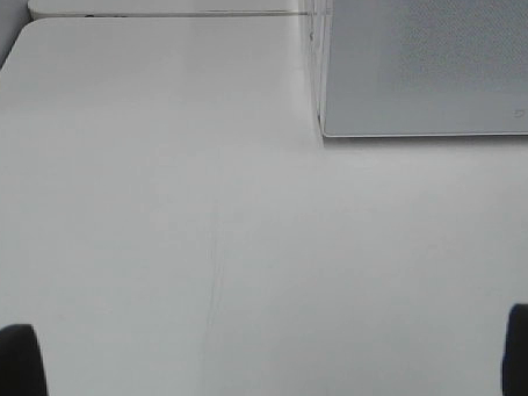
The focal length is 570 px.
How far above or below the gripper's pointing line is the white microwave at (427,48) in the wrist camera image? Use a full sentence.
To line the gripper up with the white microwave in its own frame, it must move 3.3 centimetres up.

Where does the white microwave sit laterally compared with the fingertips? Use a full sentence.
The horizontal offset in the image from the tool tip to the white microwave is 12.9 centimetres to the right.

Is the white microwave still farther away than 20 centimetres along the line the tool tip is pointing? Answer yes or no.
Yes

